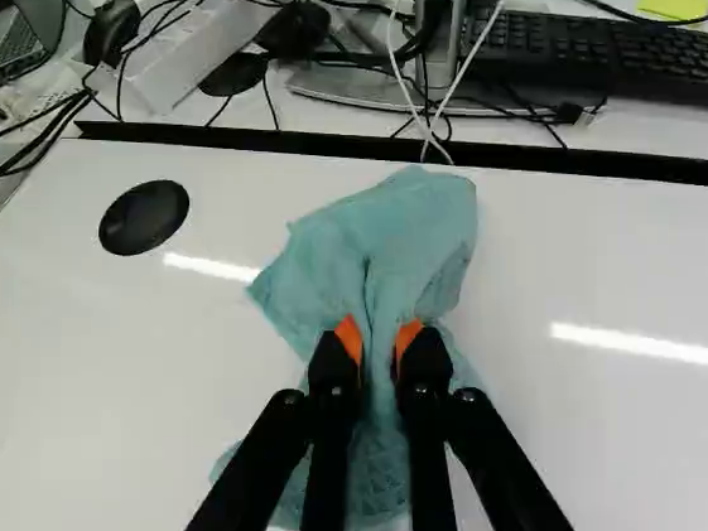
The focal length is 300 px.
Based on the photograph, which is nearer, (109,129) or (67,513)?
(67,513)

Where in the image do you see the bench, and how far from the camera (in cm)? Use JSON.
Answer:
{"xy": [617, 448], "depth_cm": 16.6}

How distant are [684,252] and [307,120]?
1.192 ft

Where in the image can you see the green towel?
(393, 239)

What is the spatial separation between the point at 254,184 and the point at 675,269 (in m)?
0.368

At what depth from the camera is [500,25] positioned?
0.313 m

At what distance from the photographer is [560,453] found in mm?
170

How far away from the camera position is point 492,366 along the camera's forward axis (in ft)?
0.652

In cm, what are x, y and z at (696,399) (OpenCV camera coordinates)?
(21.7, 8.5, 16.9)

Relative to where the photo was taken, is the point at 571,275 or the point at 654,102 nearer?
the point at 571,275

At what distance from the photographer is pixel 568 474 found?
0.540 ft

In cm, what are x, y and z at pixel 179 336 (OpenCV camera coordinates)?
(-13.6, 5.6, 24.6)

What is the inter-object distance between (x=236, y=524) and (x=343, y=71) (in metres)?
0.397

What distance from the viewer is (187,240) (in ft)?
0.950

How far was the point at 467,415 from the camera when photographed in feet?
0.367

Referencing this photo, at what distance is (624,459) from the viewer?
0.163 m

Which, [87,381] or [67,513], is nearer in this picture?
[67,513]

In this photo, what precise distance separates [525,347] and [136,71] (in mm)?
476

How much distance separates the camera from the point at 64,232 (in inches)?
12.55
